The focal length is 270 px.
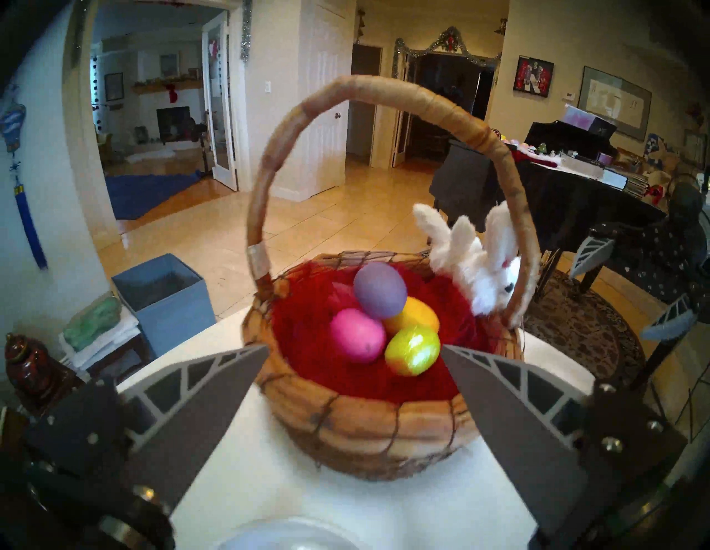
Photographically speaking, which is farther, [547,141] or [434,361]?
[547,141]

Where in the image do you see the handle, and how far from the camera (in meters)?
[349,88], 0.136 meters

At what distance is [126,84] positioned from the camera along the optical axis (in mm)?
3639

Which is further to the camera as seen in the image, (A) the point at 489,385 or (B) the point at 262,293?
(B) the point at 262,293

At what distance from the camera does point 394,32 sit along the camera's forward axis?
357.9 centimetres

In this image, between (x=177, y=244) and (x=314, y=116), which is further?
(x=177, y=244)

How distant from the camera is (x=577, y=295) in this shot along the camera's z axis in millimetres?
1884

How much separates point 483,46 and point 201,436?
481.0cm

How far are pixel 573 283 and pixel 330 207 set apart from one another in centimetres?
243.3

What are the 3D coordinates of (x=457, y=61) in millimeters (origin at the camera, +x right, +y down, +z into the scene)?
(1537, -3185, 3569)

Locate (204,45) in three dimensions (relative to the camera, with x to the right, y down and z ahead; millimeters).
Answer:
(-1817, -2761, 2663)

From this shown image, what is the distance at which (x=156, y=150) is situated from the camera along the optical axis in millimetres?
4307

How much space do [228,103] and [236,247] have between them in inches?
75.94

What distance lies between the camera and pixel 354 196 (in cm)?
338.3

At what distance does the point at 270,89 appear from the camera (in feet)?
8.397

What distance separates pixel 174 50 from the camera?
357.9 centimetres

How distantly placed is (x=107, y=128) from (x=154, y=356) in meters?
5.281

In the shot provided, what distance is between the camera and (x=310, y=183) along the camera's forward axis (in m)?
3.178
